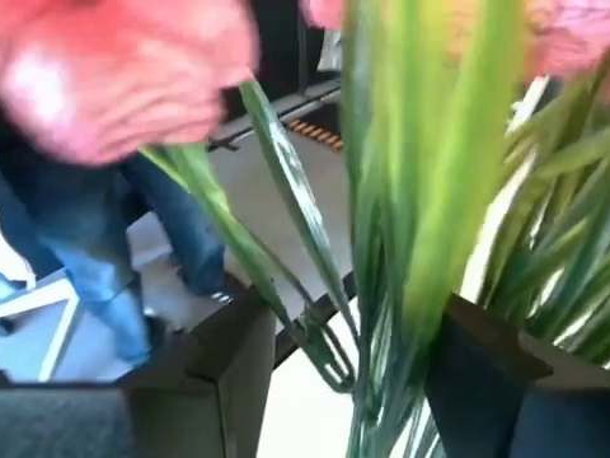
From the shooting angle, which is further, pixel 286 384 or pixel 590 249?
pixel 286 384

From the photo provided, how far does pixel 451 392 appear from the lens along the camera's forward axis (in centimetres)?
8.2

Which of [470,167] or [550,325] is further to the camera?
[550,325]

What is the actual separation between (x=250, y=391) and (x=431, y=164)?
55 mm

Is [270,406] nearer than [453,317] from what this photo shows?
No

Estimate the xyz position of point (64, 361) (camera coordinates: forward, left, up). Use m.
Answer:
(1.242, 0.739, -0.408)

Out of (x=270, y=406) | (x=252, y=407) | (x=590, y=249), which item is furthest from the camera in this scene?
(x=270, y=406)

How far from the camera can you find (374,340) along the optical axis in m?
0.095

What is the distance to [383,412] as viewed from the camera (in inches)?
3.81

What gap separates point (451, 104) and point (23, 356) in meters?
1.549

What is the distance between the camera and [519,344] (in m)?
0.068

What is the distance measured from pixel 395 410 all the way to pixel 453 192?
0.052m

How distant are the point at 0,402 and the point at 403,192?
7.1 centimetres

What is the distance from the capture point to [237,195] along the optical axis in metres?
1.936

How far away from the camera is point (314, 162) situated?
2284mm

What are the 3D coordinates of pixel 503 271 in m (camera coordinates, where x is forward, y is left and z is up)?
(0.108, -0.052, -0.011)

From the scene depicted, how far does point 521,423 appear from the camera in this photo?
0.061m

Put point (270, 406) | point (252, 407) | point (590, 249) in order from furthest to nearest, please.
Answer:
1. point (270, 406)
2. point (590, 249)
3. point (252, 407)

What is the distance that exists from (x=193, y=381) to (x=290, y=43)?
2953 mm

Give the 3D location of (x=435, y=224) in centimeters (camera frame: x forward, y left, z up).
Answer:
(8.3, -2.6, 0.1)

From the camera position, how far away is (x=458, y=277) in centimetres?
8.7

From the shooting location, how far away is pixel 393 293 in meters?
0.090
